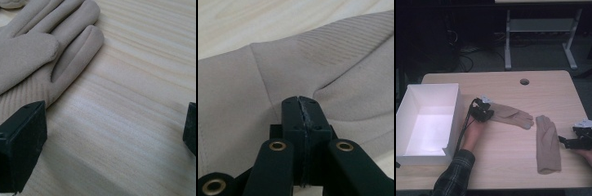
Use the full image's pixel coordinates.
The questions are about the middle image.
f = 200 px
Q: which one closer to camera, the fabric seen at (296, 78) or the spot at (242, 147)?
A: spot at (242, 147)
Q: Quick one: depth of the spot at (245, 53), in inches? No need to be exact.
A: 5
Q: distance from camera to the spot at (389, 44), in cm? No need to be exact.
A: 14
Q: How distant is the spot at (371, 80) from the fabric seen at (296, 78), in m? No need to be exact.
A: 0.04
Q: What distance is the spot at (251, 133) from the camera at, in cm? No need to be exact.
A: 10
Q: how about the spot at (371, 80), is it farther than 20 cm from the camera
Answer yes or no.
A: No.
